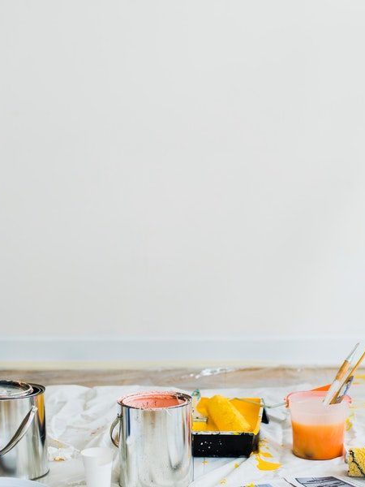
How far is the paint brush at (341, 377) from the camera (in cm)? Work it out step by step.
Edges: (360, 343), (324, 404)
Physical size across the view ≈ 14.7 cm
Size in the image = √((360 − 324)² + (404 − 343)²) = 71 px
Focal length ≈ 760 px
Depth = focal length × physical size / size in the image = 760 × 14.7 / 71 = 157.4 cm
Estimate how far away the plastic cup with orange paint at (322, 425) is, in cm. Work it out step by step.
Edges: (318, 391), (318, 460)
Physical size across the view ≈ 14.8 cm
Size in the image = 460 − 391 = 69 px
Depth = focal length × physical size / size in the image = 760 × 14.8 / 69 = 163.0 cm
